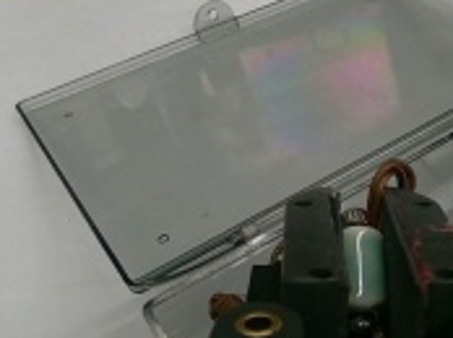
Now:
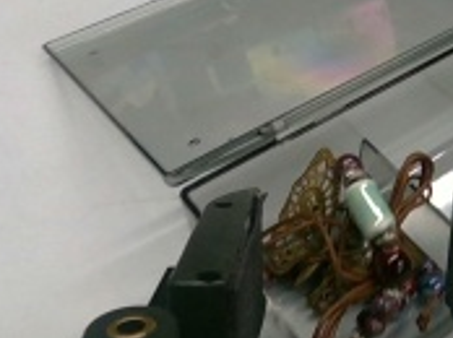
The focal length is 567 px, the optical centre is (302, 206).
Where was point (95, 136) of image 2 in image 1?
[64, 207]
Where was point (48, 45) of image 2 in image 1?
[21, 104]
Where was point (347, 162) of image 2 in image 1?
hidden
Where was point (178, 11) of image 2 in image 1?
[158, 69]
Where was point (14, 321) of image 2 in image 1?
out of view
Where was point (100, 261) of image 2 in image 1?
out of view
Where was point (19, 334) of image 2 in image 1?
out of view
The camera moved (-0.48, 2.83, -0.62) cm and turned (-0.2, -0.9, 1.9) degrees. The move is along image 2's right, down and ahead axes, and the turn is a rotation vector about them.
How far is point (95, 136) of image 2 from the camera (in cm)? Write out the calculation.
Match in image 1: (64, 207)
Lens distortion: small
Corrected for the turn = (64, 207) rotated by (0.2, 0.9, -1.9) degrees = (75, 213)
Parallax in y = 213 - 136 = 77 px
Pixels from centre = 213 - 206 = 7 px
Depth = (focal length * move down - pixels from centre * move ahead) / parallax = (567 * 2.83 - 7 * (-0.62)) / 77 = (1604.61 - (-4.34)) / 77 = 1608.95 / 77 = 20.9 cm
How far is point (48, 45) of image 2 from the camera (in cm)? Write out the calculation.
Match in image 1: (21, 104)
Lens distortion: small
Corrected for the turn = (21, 104) rotated by (0.2, 0.9, -1.9) degrees = (29, 112)
Parallax in y = 112 - 45 = 67 px
Pixels from centre = 112 - 206 = -94 px
Depth = (focal length * move down - pixels from centre * move ahead) / parallax = (567 * 2.83 - (-94) * (-0.62)) / 67 = (1604.61 - 58.28) / 67 = 1546.33 / 67 = 23.1 cm
